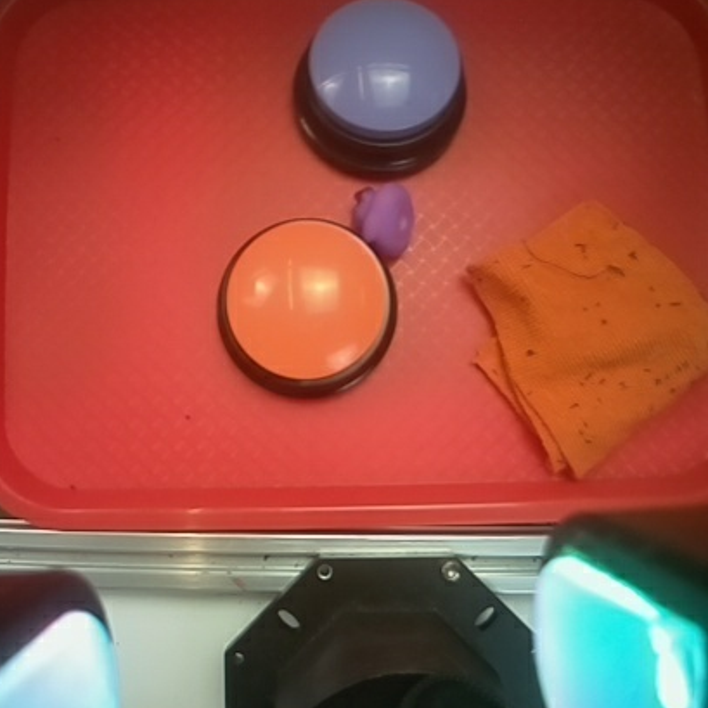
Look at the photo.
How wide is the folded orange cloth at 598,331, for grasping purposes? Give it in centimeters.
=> 10.1 centimeters
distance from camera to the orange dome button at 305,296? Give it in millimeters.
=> 254 millimeters
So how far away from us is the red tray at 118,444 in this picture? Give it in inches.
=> 11.1 inches
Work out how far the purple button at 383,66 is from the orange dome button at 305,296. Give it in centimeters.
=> 11.5 centimeters
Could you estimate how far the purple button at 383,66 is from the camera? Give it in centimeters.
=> 25.9 centimeters
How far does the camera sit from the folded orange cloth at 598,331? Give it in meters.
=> 0.256 meters
